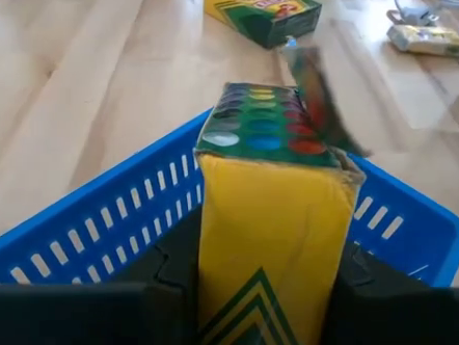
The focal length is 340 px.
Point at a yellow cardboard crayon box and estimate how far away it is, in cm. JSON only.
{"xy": [281, 180], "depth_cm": 5.5}
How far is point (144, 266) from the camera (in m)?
0.07
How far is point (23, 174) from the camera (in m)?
0.19
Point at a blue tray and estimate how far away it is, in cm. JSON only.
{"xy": [83, 239], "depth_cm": 12.7}
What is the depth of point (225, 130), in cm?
6.8
